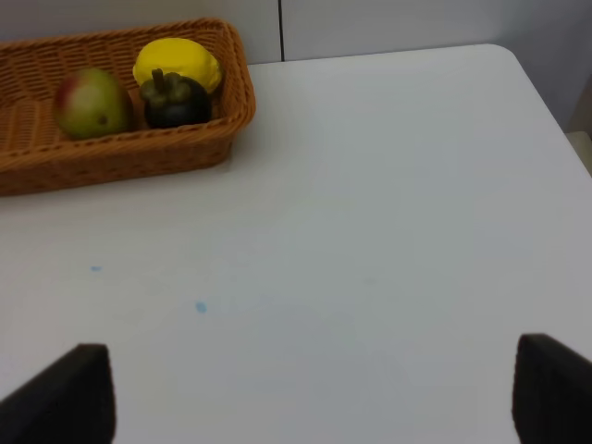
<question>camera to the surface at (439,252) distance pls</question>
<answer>about 46.5 centimetres</answer>
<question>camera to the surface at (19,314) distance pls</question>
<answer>about 44.0 centimetres</answer>
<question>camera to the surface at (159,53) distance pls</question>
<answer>about 57.0 centimetres</answer>
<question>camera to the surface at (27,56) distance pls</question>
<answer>about 60.4 centimetres</answer>
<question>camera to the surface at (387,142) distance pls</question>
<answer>about 55.8 centimetres</answer>
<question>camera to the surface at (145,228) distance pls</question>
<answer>about 49.4 centimetres</answer>
